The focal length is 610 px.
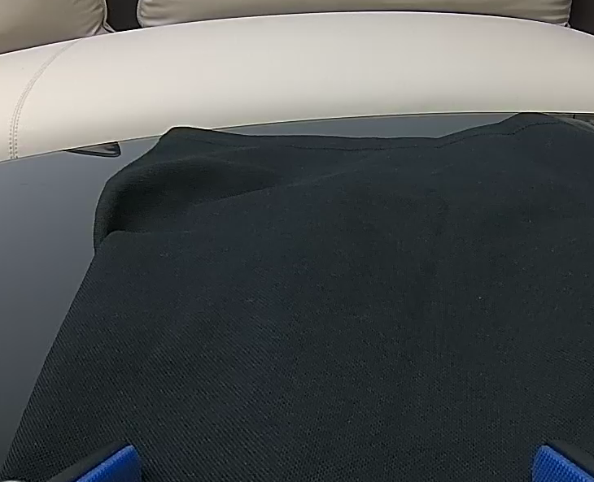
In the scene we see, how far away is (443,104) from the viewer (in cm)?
69.3

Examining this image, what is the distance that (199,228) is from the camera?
22.8cm

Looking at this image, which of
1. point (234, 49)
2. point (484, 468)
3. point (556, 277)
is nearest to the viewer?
point (484, 468)

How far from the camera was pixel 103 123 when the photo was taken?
0.667 meters

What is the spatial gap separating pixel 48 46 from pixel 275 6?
42.8cm

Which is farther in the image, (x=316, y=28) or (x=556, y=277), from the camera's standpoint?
(x=316, y=28)

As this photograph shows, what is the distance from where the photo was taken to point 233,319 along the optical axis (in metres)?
0.183

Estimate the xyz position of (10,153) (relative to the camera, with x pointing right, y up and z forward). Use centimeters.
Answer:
(-33.8, 11.1, 66.0)

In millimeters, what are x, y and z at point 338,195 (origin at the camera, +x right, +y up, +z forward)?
(16, 18, 236)

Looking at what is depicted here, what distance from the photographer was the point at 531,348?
0.561 feet

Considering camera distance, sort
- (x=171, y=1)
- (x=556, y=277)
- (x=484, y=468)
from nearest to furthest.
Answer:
(x=484, y=468) < (x=556, y=277) < (x=171, y=1)

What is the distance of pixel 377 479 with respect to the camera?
0.136 meters

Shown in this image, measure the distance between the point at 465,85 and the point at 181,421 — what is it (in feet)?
2.111

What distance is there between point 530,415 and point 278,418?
6.7cm

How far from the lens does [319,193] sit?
239mm

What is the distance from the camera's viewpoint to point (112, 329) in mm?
180

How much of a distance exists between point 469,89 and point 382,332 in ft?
1.940

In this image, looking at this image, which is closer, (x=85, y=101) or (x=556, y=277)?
(x=556, y=277)

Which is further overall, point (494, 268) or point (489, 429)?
point (494, 268)

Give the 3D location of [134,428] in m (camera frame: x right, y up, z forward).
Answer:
(-0.043, -0.047, 0.148)

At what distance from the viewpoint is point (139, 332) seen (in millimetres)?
178

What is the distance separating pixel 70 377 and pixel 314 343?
7.1cm

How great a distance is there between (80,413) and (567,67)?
782 mm
